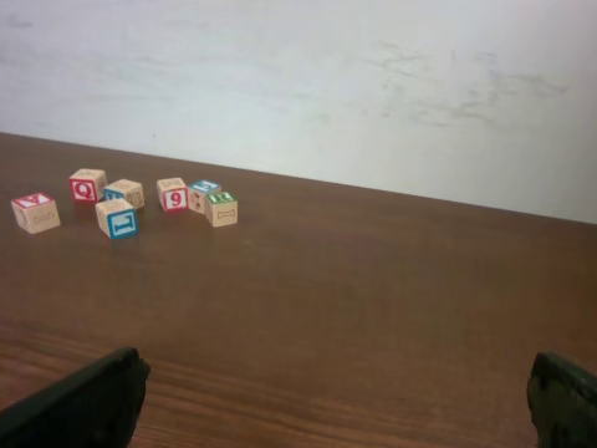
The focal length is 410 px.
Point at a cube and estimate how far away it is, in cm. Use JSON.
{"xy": [35, 210], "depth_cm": 42.0}
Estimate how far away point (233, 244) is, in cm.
45.3
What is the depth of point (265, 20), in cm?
54.1
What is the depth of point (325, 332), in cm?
35.0
